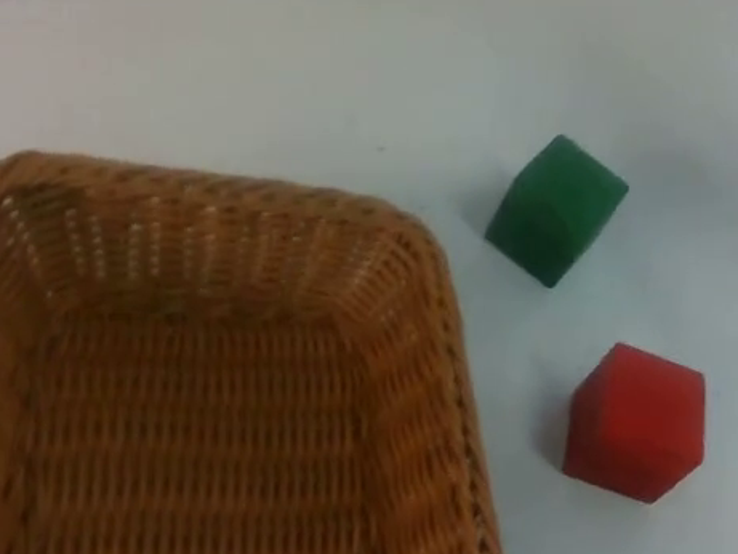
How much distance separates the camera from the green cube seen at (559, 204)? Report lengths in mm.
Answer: approx. 498 mm
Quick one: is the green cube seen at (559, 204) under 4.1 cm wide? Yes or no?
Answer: no
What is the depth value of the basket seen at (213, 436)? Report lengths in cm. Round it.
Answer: approx. 41 cm
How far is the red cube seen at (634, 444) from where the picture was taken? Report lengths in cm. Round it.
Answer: approx. 44 cm
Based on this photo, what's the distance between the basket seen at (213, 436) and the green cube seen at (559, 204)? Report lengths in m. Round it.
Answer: approx. 0.21 m
